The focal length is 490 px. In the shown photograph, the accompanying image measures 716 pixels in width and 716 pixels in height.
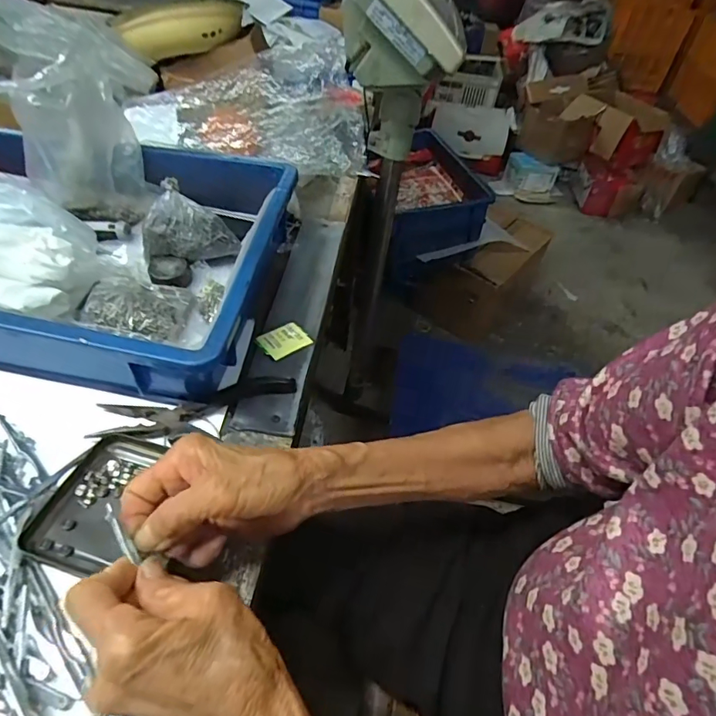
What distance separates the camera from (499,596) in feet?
1.36

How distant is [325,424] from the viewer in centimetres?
122.2

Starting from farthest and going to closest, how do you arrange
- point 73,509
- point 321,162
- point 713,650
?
point 321,162 > point 73,509 > point 713,650

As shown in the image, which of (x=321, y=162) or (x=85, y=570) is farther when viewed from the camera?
(x=321, y=162)

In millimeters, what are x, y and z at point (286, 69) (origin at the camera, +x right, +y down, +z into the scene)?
(-95, -383, 651)

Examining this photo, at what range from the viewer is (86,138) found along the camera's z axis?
19.30 inches

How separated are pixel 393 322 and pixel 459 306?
0.20 metres

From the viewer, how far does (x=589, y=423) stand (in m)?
0.32

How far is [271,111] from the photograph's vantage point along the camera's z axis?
2.213ft

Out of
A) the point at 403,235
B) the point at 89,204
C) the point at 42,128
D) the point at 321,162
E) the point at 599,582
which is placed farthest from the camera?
the point at 403,235

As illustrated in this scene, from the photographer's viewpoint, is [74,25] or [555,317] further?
[555,317]

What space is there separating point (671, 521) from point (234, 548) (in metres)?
0.26

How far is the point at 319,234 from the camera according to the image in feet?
2.04

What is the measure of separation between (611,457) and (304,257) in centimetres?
38.7

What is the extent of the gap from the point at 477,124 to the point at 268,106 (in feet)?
6.91

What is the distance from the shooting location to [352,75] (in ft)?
2.16

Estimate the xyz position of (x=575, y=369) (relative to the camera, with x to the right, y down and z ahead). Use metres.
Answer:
(0.604, 0.033, 1.360)

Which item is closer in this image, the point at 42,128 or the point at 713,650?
the point at 713,650

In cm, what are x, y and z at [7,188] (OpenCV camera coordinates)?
(-28.2, -13.6, 39.3)

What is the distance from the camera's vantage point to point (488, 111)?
2.53 meters

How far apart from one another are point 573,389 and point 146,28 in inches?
31.58

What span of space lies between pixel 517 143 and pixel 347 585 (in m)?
2.48

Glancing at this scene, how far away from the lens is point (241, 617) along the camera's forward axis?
0.23m
